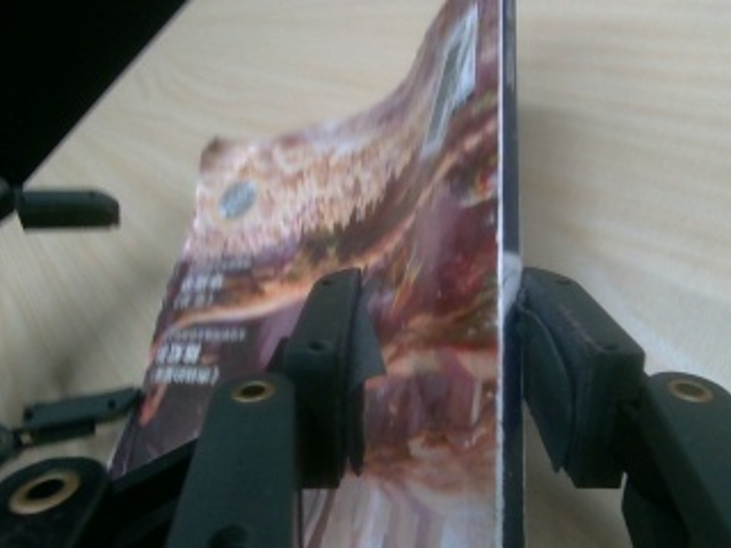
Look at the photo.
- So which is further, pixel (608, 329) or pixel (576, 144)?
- Of the two, pixel (608, 329) and pixel (576, 144), the farther is pixel (576, 144).
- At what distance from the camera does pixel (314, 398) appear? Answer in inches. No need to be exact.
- Pixel (314, 398) has a depth from the camera of 3 in.
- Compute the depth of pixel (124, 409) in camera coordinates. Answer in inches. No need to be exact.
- Pixel (124, 409) lies at roughly 8 in from the camera.
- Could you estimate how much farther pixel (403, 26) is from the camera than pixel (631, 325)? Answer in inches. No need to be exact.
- Subtracting the depth of pixel (631, 325) from that of pixel (403, 26) gives 5 in.
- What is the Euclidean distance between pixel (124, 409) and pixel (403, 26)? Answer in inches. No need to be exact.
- Straight-line distance, pixel (124, 409) to pixel (403, 26): 9 in.
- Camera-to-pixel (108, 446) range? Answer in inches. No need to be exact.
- Seen from the camera, pixel (108, 446) lies at a depth of 8 in.
